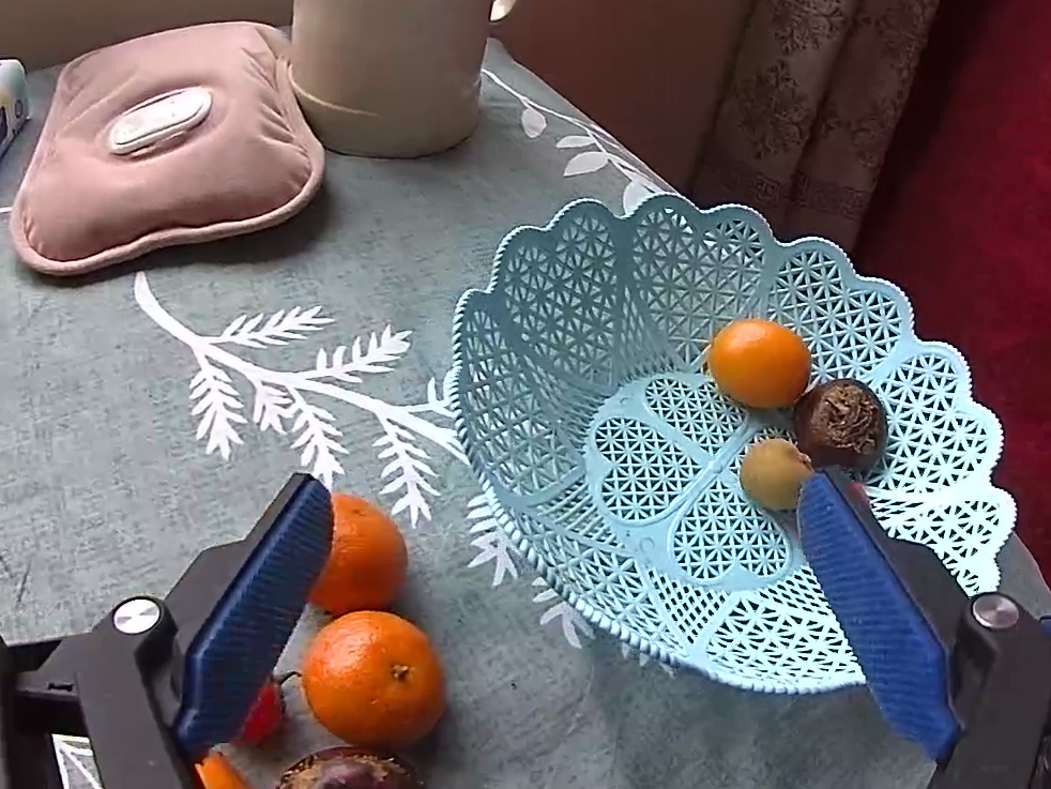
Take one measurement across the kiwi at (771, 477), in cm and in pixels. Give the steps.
Actual size ≈ 2.7 cm
Edge pixels: (757, 506), (789, 442)
Size in pixels = √((789 − 757)² + (506 − 442)²) = 72 px
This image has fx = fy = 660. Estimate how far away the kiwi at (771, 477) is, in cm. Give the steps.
Depth = focal length × actual size / size in pixels = 660 × 2.7 / 72 = 24.8 cm
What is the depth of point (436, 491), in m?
0.22
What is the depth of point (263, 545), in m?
0.09
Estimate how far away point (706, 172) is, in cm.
102.6
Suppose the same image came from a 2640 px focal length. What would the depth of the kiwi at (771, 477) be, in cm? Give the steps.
Depth = focal length × actual size / size in pixels = 2640 × 2.7 / 72 = 99.0 cm
